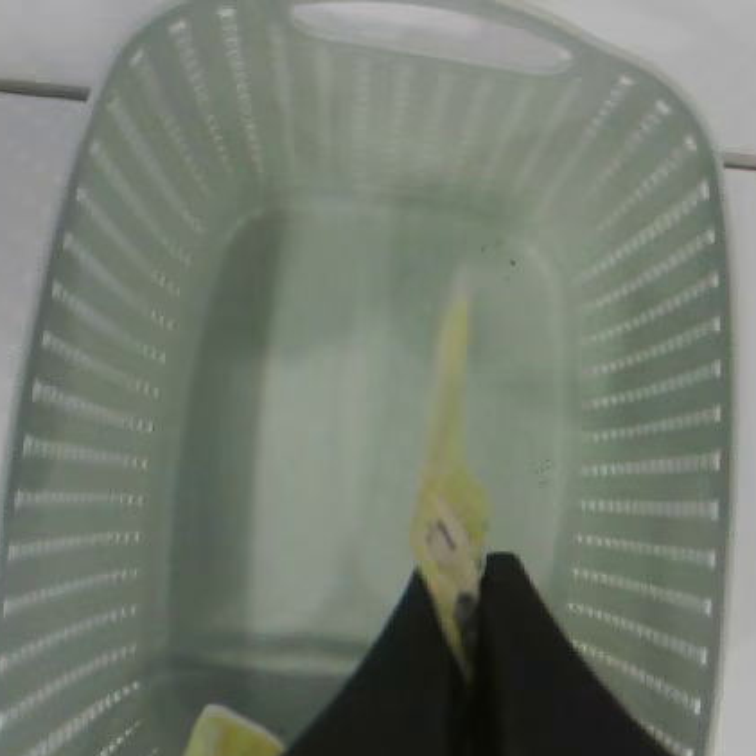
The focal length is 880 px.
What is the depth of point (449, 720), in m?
0.089
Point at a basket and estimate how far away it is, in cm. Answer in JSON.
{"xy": [293, 175], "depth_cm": 27.5}
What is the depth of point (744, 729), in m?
0.287
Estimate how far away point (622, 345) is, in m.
0.254
